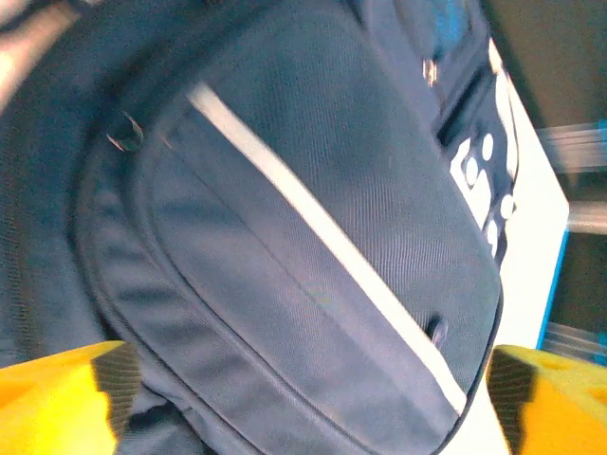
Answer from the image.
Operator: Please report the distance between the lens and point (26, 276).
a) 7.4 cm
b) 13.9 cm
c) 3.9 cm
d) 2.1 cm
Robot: b)
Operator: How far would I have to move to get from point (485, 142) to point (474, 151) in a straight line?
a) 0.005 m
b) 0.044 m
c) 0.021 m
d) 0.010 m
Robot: c)
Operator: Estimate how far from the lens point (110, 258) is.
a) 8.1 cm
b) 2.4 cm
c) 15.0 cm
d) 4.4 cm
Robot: c)
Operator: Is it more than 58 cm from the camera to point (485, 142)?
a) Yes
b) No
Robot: b)
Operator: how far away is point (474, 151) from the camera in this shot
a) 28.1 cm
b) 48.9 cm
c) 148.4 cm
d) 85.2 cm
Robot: a)
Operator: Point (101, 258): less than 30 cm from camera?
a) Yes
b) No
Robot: a)
